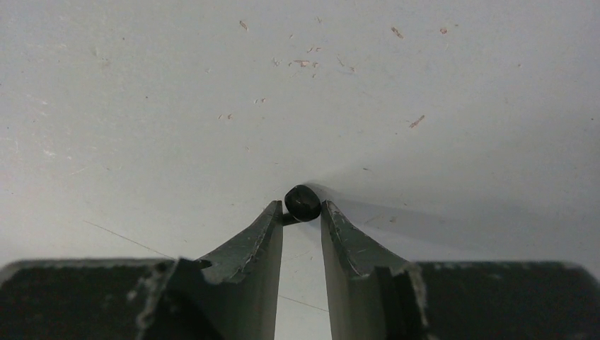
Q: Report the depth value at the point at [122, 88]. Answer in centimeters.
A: 14.4 centimeters
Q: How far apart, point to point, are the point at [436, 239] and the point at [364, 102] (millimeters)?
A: 78 millimeters
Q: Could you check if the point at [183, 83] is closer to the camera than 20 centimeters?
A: Yes
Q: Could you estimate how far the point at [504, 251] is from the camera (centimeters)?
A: 14.9 centimeters
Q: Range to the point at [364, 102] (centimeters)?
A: 13.1 centimeters
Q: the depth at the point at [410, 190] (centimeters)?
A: 14.3 centimeters
